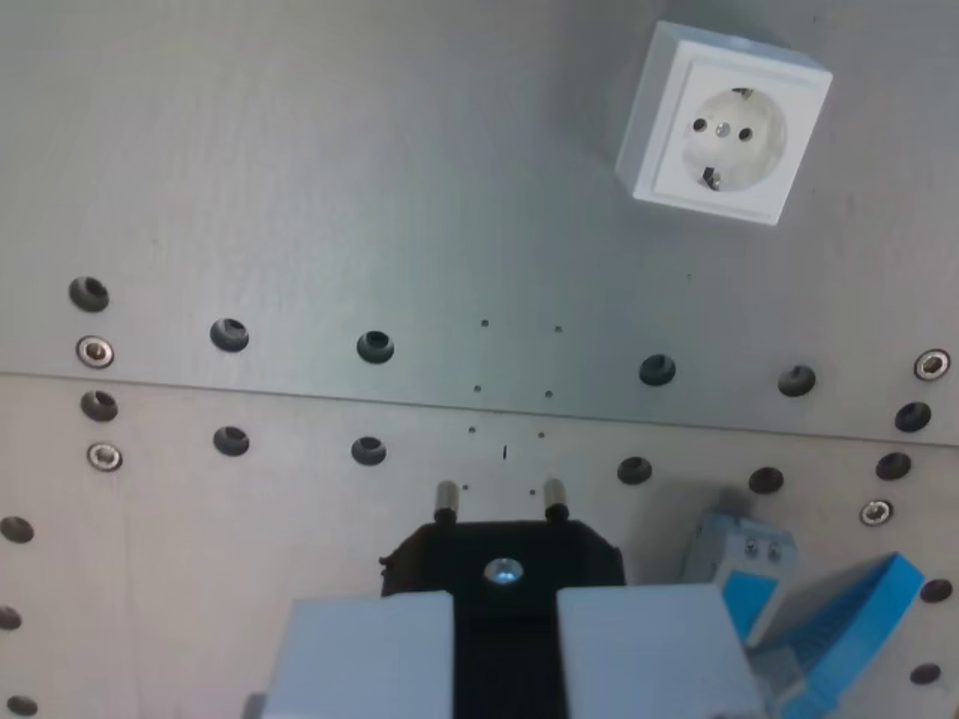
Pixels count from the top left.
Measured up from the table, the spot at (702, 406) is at 0.0 cm.
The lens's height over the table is 39.9 cm.
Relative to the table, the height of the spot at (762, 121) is 3.8 cm.
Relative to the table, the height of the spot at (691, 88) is 5.2 cm.
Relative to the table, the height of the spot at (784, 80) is 5.1 cm.
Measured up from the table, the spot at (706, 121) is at 3.4 cm.
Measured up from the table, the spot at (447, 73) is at 0.0 cm.
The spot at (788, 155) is 5.2 cm above the table.
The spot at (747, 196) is 5.1 cm above the table.
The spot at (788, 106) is 5.1 cm above the table.
